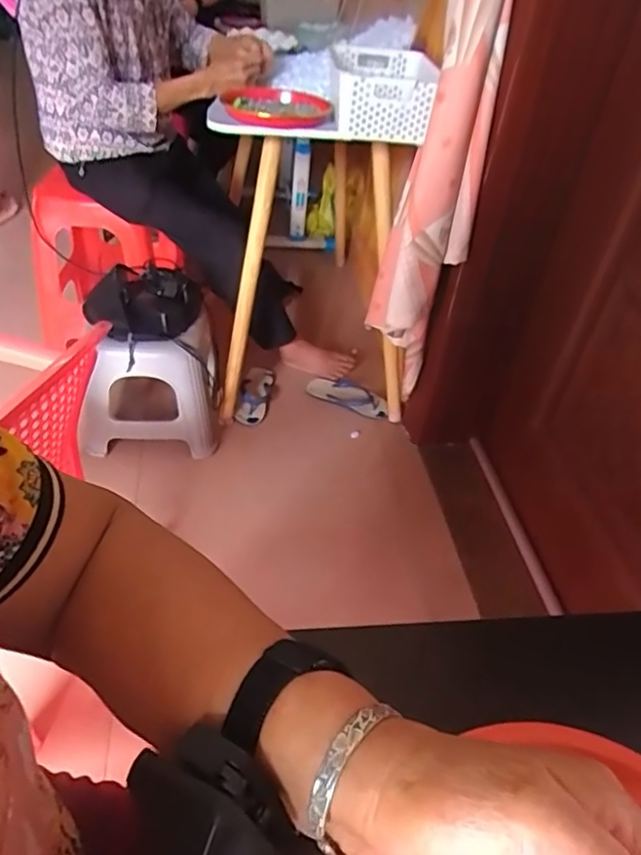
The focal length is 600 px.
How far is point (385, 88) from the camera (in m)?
1.167
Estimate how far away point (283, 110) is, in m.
1.214
